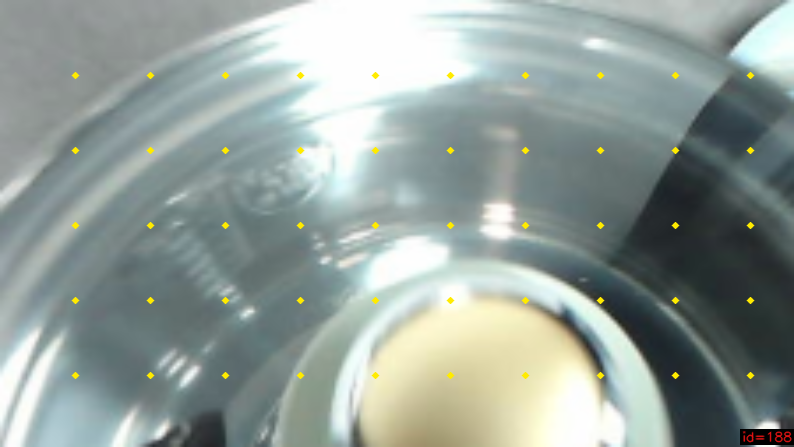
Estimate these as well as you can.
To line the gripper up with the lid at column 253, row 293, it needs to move 6.9 cm left.
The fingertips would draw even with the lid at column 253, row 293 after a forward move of 11.4 cm.
